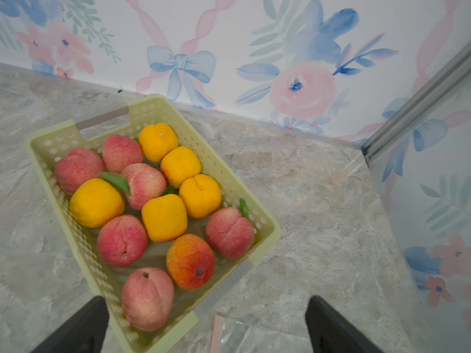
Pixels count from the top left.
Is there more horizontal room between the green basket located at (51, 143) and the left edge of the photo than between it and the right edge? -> no
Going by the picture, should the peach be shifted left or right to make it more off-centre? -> left
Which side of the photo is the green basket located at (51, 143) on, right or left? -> left
